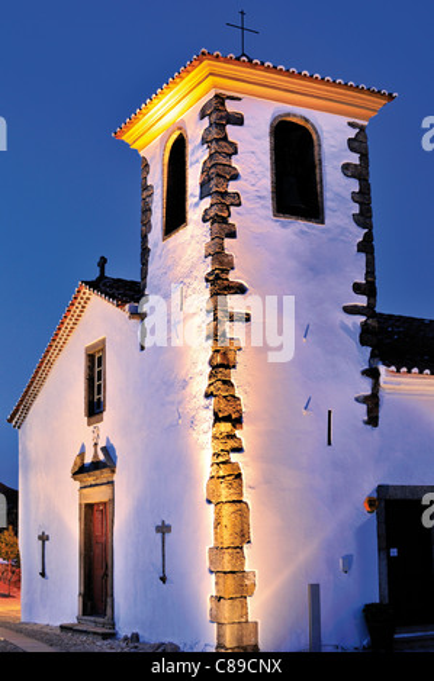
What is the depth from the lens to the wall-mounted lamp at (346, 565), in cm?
1110.2
